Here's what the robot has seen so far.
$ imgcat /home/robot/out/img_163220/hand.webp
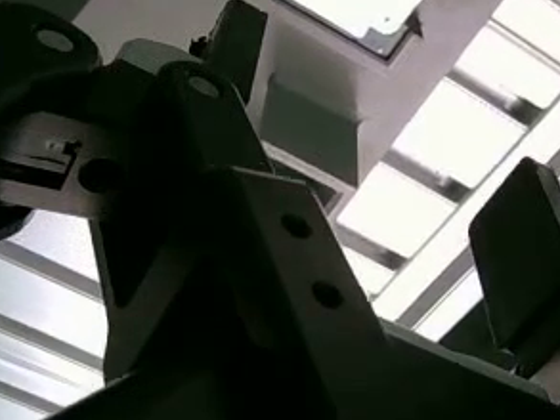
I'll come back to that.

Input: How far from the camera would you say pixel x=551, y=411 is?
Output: 9.1cm
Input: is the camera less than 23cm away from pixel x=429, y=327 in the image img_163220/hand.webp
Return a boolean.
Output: false
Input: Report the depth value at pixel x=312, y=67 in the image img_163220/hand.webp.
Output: 24.5cm
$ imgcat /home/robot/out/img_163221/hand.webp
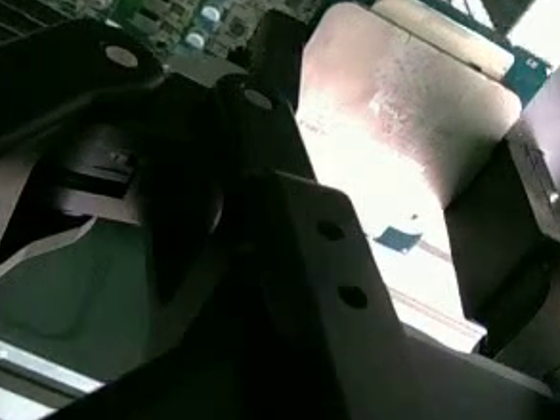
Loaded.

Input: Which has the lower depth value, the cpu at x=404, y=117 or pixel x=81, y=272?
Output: the cpu at x=404, y=117
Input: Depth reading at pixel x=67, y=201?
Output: 10.8cm
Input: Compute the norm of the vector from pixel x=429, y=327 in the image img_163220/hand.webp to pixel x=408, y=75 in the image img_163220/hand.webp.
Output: 12.0cm
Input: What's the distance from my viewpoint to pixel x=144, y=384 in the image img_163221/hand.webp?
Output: 7.3cm
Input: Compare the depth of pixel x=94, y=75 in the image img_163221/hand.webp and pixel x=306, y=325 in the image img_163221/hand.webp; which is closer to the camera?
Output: pixel x=306, y=325 in the image img_163221/hand.webp
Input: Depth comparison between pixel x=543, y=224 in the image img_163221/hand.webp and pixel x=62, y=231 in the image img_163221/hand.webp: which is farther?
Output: pixel x=543, y=224 in the image img_163221/hand.webp
